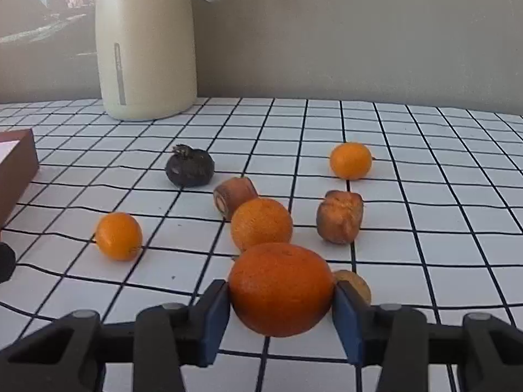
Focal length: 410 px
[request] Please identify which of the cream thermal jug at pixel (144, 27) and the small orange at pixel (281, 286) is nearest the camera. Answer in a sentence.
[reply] Between the cream thermal jug at pixel (144, 27) and the small orange at pixel (281, 286), the lens is nearest to the small orange.
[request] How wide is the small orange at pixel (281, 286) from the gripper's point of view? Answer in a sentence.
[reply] The width across the small orange at pixel (281, 286) works out to 34 mm.
